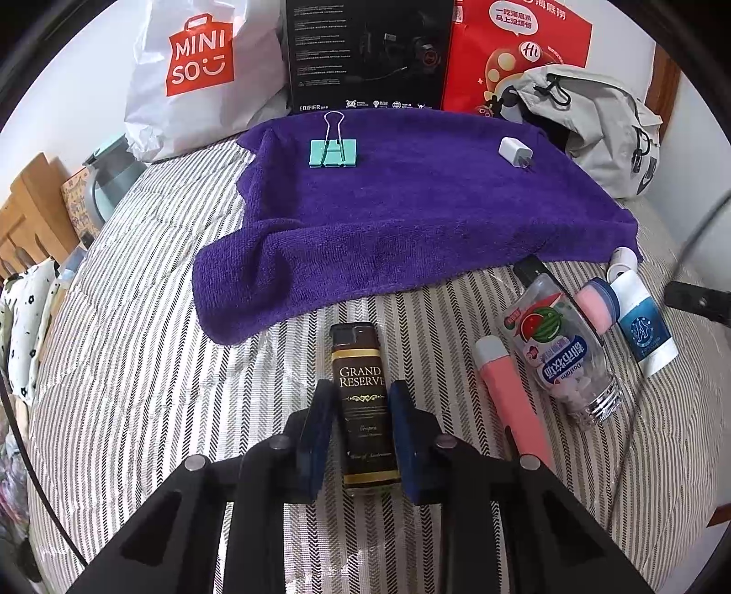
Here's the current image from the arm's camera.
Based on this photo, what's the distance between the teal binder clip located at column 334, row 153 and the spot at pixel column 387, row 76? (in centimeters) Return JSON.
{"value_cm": 19.3}
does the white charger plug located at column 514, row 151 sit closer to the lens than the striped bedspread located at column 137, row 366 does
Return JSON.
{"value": false}
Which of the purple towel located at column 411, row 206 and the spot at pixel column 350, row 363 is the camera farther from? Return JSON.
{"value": "purple towel located at column 411, row 206"}
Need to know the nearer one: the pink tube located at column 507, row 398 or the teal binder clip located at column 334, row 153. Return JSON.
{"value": "pink tube"}
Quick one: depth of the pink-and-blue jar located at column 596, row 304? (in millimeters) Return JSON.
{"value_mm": 135}
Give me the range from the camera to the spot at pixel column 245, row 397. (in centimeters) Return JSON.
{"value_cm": 12.5}
